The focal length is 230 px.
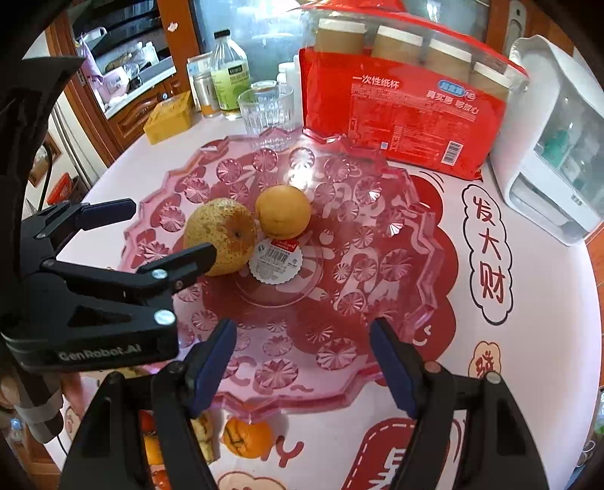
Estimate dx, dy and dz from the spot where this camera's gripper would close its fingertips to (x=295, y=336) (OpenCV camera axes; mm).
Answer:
(-7, 23, 42)

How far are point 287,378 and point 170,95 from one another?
162.6 centimetres

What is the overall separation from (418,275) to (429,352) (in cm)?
8.4

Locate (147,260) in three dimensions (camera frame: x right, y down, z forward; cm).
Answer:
(-14.0, 0.1, 17.4)

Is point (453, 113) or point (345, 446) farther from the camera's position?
point (453, 113)

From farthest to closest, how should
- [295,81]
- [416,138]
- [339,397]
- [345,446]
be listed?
[295,81] > [416,138] > [345,446] > [339,397]

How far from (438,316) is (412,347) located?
0.437 feet

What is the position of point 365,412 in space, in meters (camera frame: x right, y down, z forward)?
(0.051, 0.126, 0.154)

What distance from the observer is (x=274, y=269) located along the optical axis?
216mm

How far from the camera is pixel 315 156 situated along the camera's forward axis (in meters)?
0.23

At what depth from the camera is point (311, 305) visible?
0.658ft

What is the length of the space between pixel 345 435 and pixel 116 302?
18.4 cm

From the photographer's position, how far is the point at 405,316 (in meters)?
0.13

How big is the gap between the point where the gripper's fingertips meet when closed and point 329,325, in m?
0.05

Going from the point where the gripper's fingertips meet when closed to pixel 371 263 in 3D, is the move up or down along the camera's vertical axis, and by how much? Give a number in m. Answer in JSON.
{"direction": "up", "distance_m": 0.033}

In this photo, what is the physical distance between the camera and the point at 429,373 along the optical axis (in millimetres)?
69

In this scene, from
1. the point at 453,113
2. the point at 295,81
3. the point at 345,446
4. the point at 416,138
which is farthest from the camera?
the point at 295,81

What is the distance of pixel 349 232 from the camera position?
0.22 meters

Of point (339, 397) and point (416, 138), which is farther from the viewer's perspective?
point (416, 138)

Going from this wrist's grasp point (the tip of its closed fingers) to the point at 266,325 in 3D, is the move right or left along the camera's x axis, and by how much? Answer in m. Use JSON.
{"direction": "left", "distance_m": 0.032}

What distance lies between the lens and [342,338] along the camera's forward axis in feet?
0.50

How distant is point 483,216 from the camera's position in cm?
24.3

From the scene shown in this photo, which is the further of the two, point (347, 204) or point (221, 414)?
point (347, 204)

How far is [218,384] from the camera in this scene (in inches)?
3.34

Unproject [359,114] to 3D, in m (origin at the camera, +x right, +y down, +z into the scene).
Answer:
(0.070, -0.178, 0.236)

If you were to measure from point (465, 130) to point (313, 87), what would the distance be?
0.20 meters

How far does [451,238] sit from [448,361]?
0.14m
